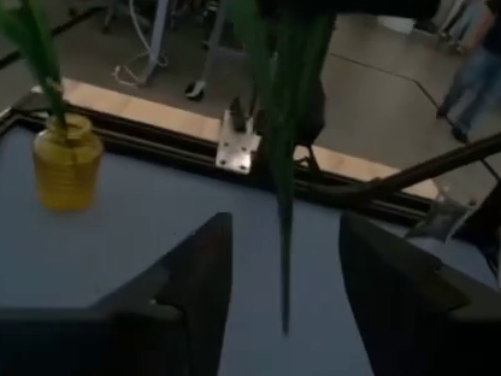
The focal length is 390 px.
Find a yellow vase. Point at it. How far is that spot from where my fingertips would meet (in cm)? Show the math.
Where the fingertips would meet: at (291, 234), depth ≈ 11.0 cm
Yellow vase: at (65, 163), depth ≈ 41.2 cm
Forward = object depth − fingertip depth = 41.2 − 11.0 = 30.2 cm
Right of the fingertips ≈ -21.2 cm
Down from the fingertips ≈ -2.2 cm
Total distance = √(forward² + right² + down²) = √(30.2² + (-21.2)² + (-2.2)²) = 37.0 cm
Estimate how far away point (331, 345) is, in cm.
40.1
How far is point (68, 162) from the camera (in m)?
0.414
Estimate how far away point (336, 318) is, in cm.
43.0
